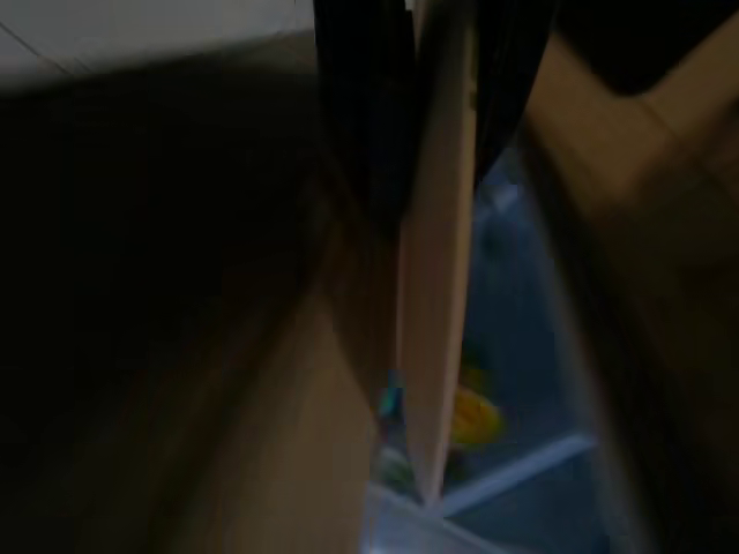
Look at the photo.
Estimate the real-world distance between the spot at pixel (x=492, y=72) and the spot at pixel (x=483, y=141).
10 mm.
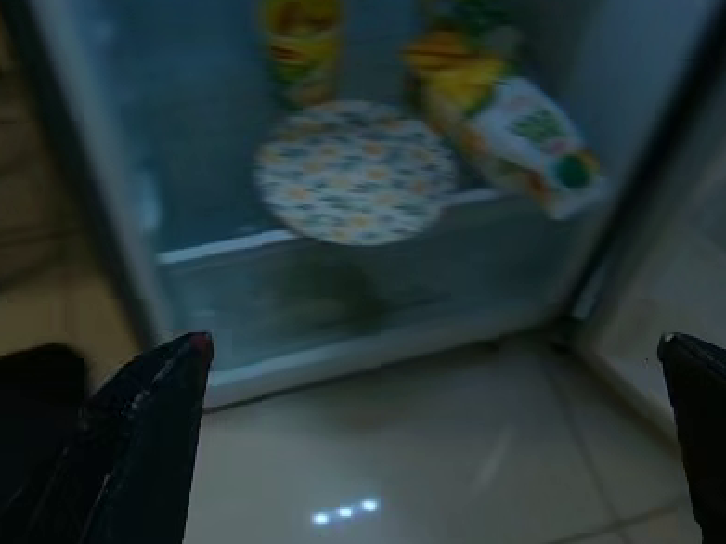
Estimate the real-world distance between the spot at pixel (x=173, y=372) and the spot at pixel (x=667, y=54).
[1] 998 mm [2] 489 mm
2
